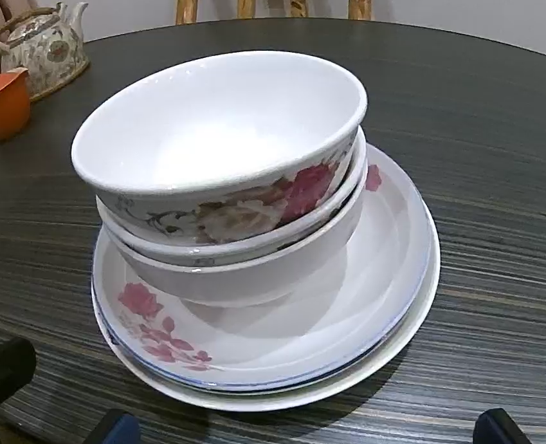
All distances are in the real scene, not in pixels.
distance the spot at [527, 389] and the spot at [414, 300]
Roughly 83 mm.
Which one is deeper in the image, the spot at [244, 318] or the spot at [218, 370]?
The spot at [244, 318].
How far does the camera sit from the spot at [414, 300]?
Roughly 169 mm.
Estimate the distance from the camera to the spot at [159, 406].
Roughly 180 mm.
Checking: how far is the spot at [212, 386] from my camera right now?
Roughly 143 mm.
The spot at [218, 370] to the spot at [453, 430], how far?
Roughly 114 mm.
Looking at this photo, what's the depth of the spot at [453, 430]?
Roughly 154 mm.
